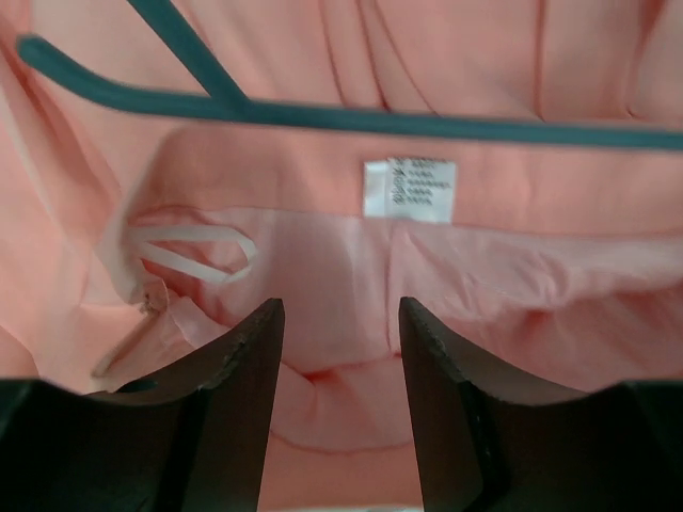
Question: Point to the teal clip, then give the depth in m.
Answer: There isn't a teal clip in this view.

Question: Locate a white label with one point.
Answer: (409, 189)

